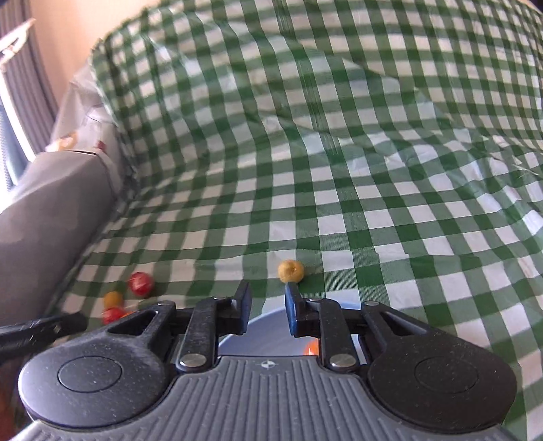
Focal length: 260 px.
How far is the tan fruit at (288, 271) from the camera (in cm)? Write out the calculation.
Actual span ≈ 2.8 cm
Opposite edges: (277, 271), (304, 271)
Span in the image = 304 − 277 = 27 px
Depth = focal length × actual span ÷ span in the image = 260 × 2.8 ÷ 27 = 27.0 cm
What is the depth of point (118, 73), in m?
0.44
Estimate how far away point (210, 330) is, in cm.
7.3
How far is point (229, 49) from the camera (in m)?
0.41
